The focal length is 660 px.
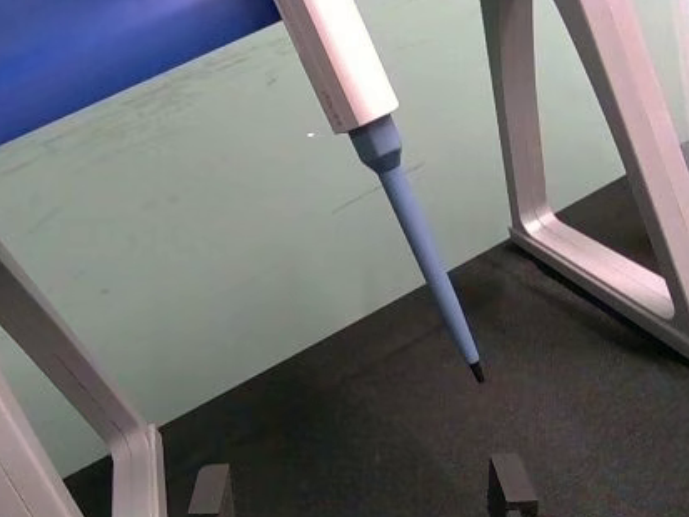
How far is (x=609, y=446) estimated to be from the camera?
0.285 m

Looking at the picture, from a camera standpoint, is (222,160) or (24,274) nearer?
(24,274)

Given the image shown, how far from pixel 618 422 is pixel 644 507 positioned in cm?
4.4

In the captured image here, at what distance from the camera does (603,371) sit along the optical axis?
32.1cm

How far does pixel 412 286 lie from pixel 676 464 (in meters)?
0.525

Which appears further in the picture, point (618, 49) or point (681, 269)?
point (681, 269)

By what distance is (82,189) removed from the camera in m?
0.625

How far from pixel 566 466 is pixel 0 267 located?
0.262 meters

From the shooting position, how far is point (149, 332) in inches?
27.47

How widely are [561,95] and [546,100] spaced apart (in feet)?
0.070

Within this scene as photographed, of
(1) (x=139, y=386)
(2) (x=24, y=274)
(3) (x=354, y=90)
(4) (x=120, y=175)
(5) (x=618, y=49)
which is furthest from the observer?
(1) (x=139, y=386)

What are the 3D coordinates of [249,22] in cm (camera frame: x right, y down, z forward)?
(-3.5, -8.6, 23.4)

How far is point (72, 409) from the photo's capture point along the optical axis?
0.694m

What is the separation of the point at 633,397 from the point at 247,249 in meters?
0.473

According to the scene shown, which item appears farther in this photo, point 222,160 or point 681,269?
point 222,160

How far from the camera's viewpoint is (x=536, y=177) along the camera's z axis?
402mm

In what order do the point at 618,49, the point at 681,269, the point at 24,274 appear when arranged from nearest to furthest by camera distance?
1. the point at 618,49
2. the point at 681,269
3. the point at 24,274

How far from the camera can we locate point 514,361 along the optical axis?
348mm

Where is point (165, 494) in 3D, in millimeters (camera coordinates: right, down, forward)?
(-98, 129, 364)

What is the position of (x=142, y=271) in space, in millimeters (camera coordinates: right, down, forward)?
(-207, 12, 672)

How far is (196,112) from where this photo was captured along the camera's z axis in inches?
25.12

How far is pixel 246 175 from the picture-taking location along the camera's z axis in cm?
67.7

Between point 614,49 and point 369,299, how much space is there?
54.0cm
